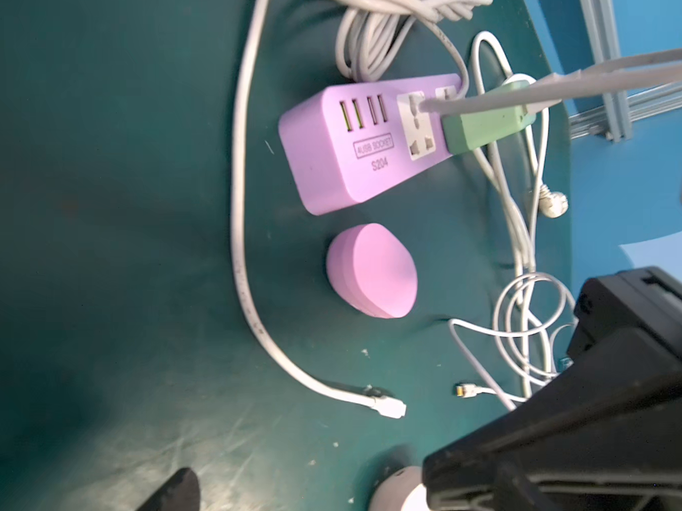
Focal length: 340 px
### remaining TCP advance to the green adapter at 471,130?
Roughly 163 mm.

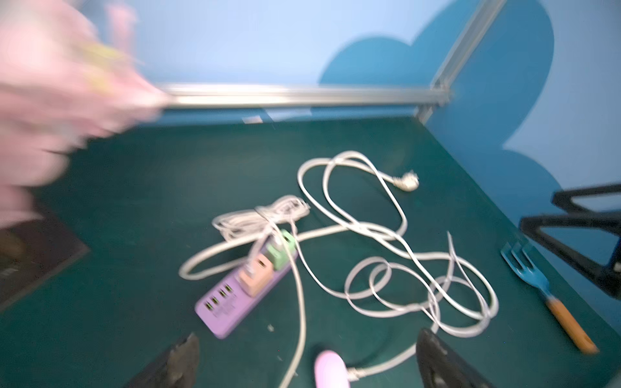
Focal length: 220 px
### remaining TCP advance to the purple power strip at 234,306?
Roughly 142 mm.

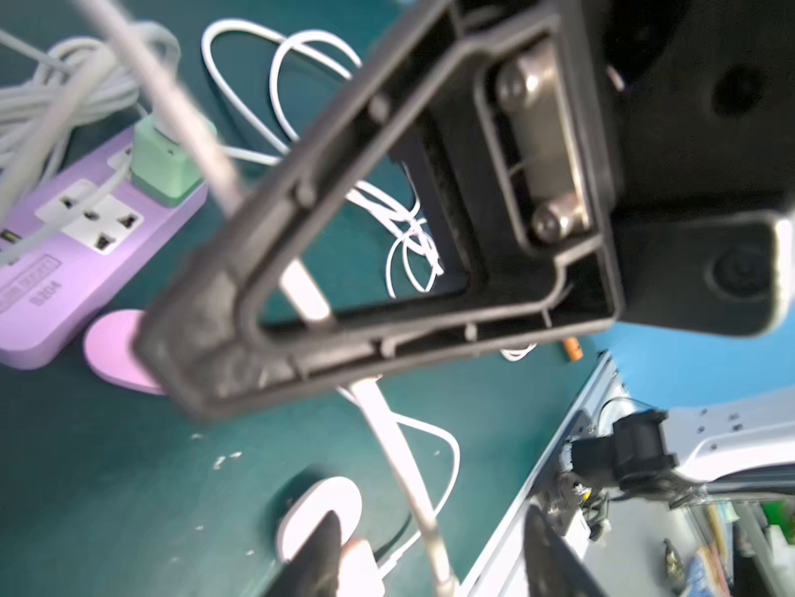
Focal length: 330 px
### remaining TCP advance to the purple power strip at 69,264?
Roughly 107 mm.

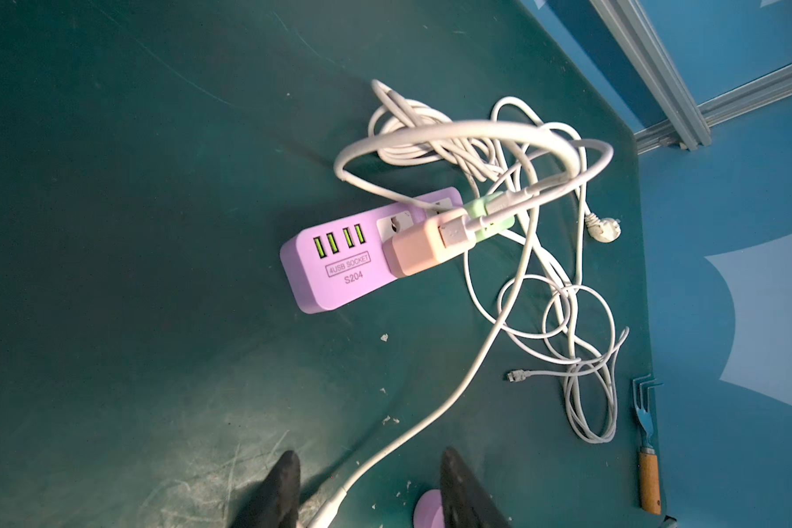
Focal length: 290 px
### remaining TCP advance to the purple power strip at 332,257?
Roughly 107 mm.

